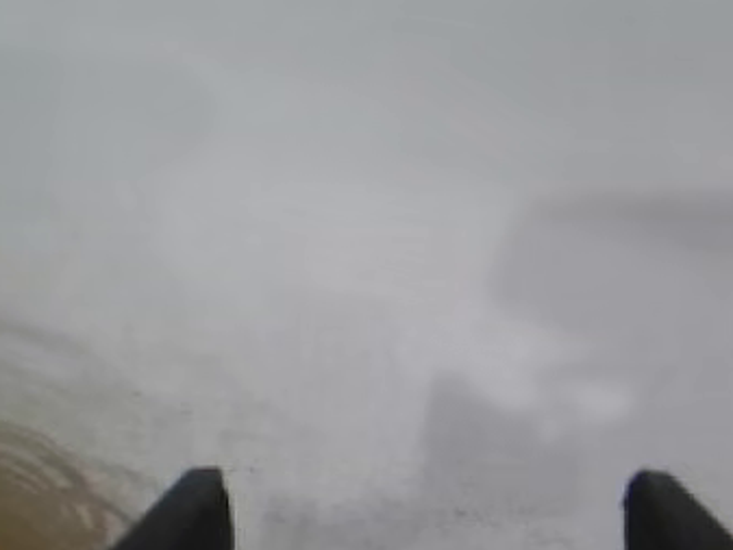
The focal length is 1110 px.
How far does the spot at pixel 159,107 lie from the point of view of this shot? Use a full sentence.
Along the camera's viewing axis, the spot at pixel 159,107 is 25.2 cm out.
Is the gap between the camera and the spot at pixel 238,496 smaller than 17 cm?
No
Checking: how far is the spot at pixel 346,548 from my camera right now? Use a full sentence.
From the lens, the spot at pixel 346,548 is about 22.9 cm away.
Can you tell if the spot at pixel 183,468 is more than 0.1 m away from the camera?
Yes
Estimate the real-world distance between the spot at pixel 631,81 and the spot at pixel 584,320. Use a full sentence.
Measured in 3D, the distance from the spot at pixel 631,81 to the spot at pixel 584,320 is 4.9 cm.
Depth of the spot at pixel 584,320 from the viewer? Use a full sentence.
In camera coordinates, the spot at pixel 584,320 has a depth of 22.0 cm.
